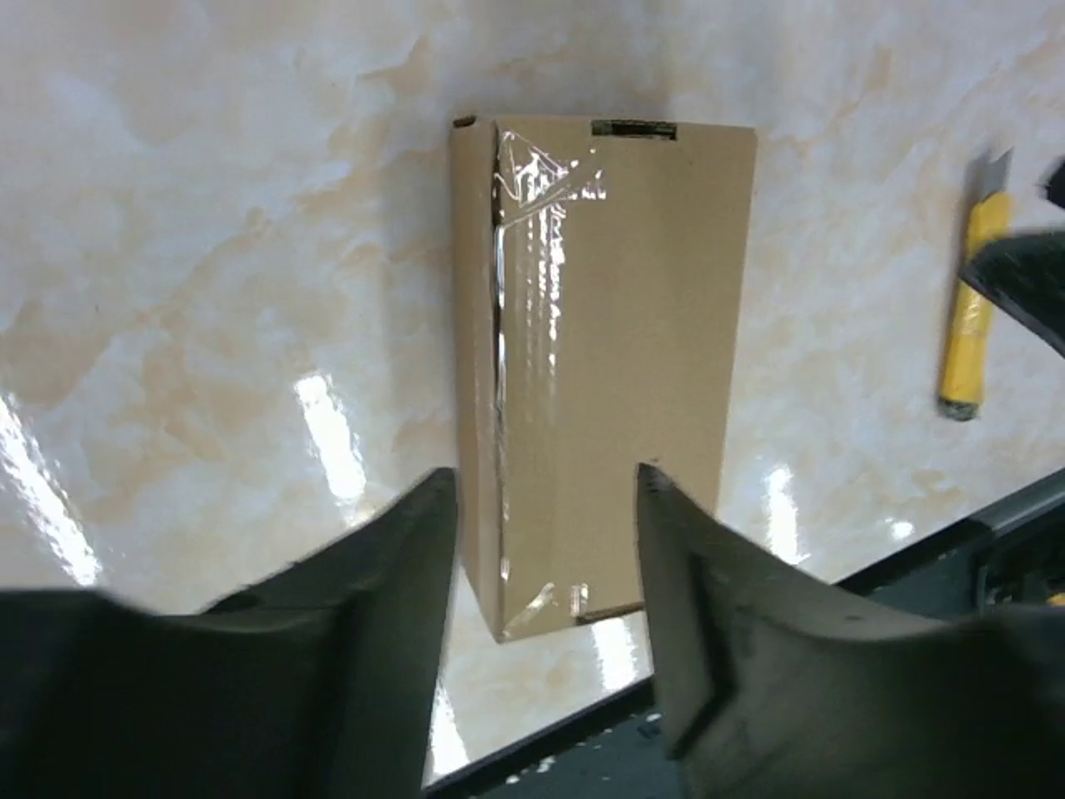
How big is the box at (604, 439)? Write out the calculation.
Actual size ≈ 17.8 cm
Edges: (604, 120), (604, 616)
Apparent size = 616 - 120 = 496 px
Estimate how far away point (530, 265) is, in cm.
19.9
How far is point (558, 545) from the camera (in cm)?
23.4
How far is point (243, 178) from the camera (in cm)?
20.8
